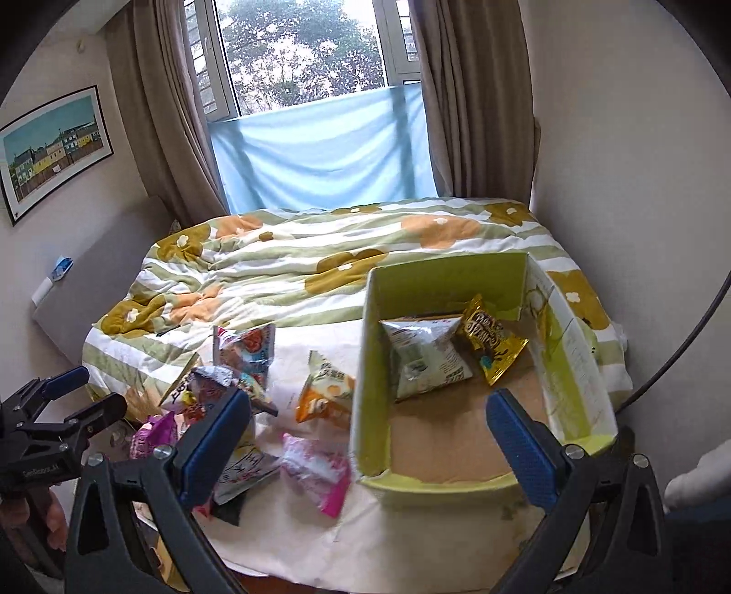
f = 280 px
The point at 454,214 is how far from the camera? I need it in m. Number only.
1.22
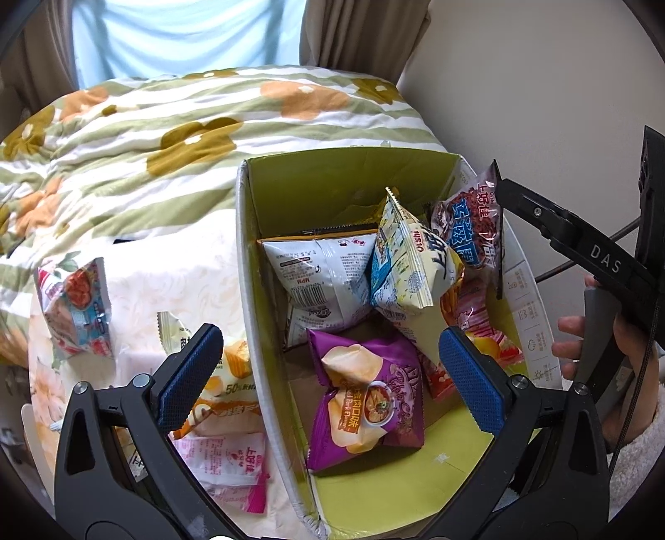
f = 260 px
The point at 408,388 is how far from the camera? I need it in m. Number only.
0.20
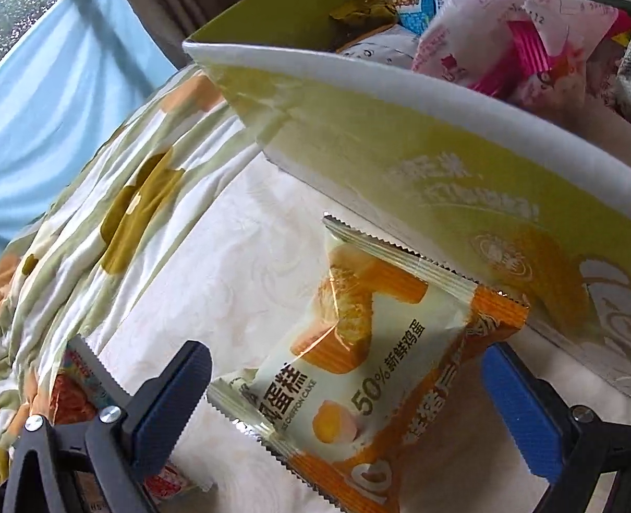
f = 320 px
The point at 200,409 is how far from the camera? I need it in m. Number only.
0.18
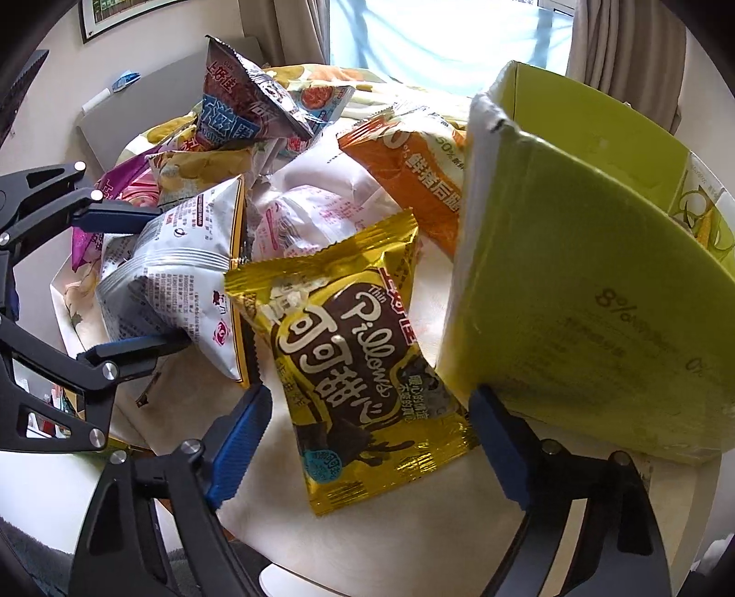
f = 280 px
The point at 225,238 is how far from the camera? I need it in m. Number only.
0.13
